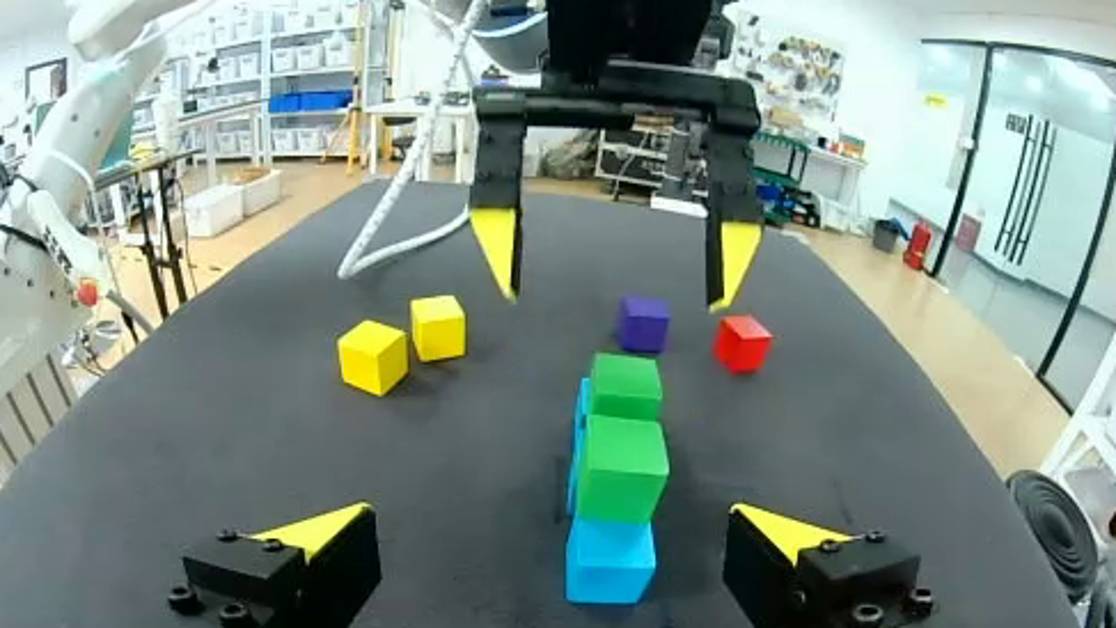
- Suppose the gripper picks items starting from the bottom of the frame and working up. Which of the red cube at 741,347 or the green cube at 624,461 does it pick first?
- the green cube
- If the photo were a map with north at the top, would the green cube at 624,461 be south of the yellow cube at 374,349?
- yes
- If the image were cropped to keep only x >= width / 2, would the red cube at 741,347 be cut out?
- no
- Using a heat-style depth colormap where near is light and far is dark, would the green cube at 624,461 or the yellow cube at 374,349 be the lighter patch? Answer the green cube at 624,461 or the yellow cube at 374,349.
- the green cube
- If this photo were printed on thin paper and held up to a light, would the purple cube at 642,324 look to the left or right of the yellow cube at 374,349 when seen from the back?
- left
- If the yellow cube at 374,349 were nudged slightly to the left from the camera's view, would the yellow cube at 374,349 and the purple cube at 642,324 end up further apart or closer together?
- further apart
